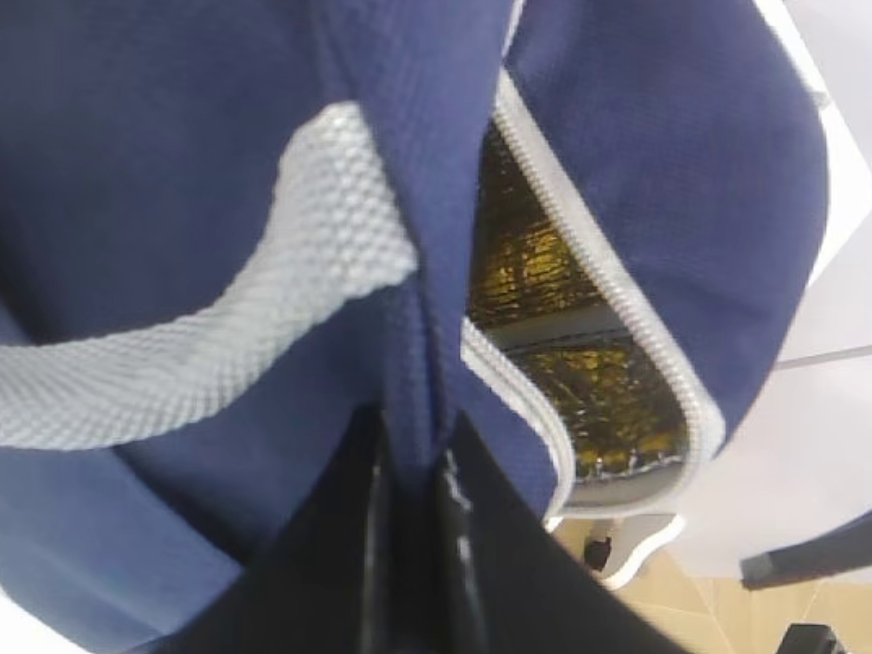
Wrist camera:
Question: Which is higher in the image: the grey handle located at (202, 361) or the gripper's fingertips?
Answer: the grey handle located at (202, 361)

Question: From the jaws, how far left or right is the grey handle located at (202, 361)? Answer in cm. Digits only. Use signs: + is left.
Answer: 2.6

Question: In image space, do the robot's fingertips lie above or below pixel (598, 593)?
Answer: above

